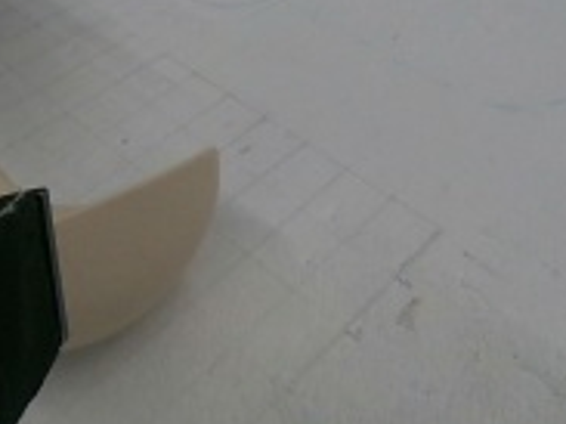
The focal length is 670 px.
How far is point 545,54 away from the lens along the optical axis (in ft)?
0.867

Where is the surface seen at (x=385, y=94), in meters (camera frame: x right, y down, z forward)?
(0.039, -0.045, 0.252)

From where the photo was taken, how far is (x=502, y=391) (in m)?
0.176

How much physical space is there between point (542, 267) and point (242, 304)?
9.0 centimetres

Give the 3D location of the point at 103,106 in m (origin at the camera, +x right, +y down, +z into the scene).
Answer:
(-0.067, -0.040, 0.254)

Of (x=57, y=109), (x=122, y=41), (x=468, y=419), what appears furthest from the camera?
(x=122, y=41)

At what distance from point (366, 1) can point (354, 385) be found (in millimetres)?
180

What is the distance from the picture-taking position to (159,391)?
0.592 ft

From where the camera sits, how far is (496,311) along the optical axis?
191mm

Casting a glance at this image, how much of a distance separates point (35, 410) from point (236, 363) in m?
0.053

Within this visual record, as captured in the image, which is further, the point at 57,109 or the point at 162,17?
the point at 162,17

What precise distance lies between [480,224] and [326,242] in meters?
0.049

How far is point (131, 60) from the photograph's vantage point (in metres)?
0.271

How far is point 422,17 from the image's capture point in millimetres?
284

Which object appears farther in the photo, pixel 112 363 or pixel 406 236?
pixel 406 236

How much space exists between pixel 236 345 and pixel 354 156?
0.265ft

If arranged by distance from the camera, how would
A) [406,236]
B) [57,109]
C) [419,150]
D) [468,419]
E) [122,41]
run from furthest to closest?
[122,41] > [57,109] > [419,150] > [406,236] > [468,419]

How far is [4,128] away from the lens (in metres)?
0.248

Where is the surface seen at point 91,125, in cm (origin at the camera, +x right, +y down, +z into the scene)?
(-7.0, -3.2, 24.7)

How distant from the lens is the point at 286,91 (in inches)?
10.05

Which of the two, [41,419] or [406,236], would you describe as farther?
[406,236]

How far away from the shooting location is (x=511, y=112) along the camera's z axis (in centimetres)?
24.3

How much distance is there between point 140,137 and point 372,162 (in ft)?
0.272
